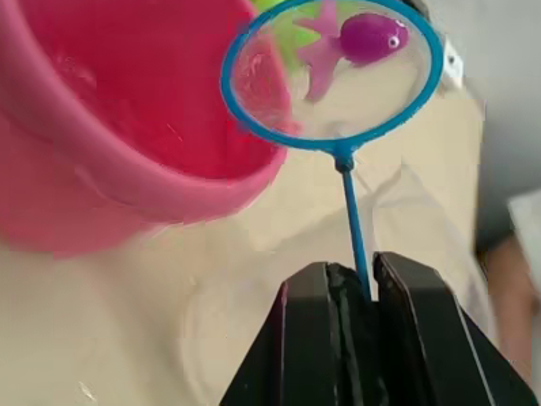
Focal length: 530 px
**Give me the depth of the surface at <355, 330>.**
74 mm

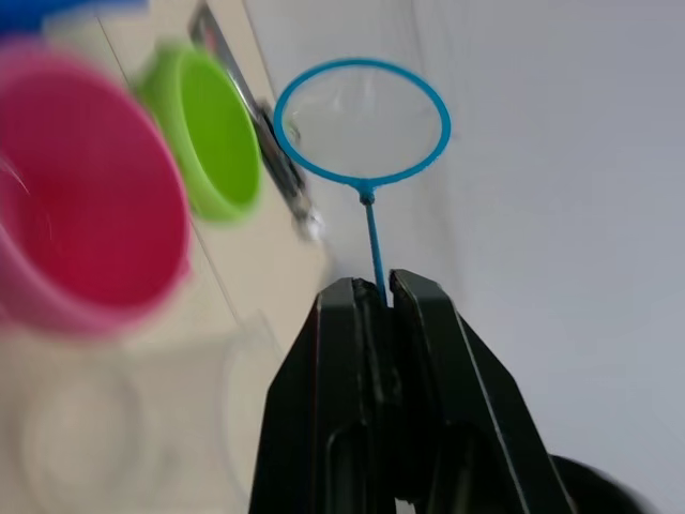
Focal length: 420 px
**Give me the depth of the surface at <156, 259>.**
225 mm

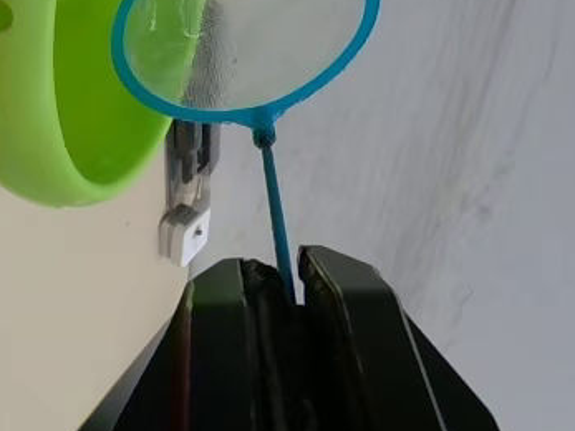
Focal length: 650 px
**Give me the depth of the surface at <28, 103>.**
178 mm

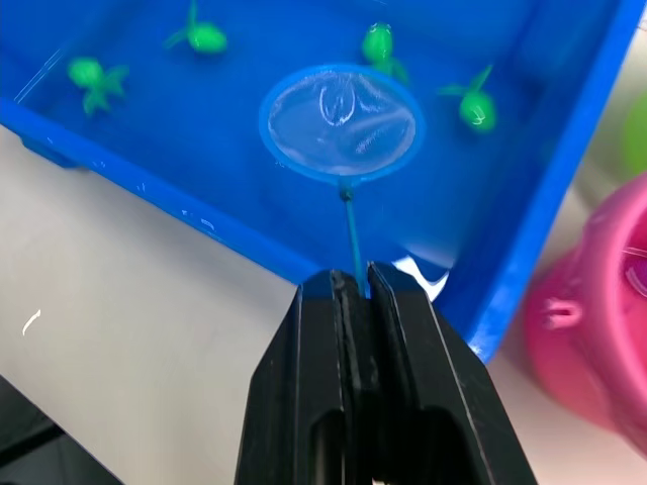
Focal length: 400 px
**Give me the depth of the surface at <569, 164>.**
141 mm

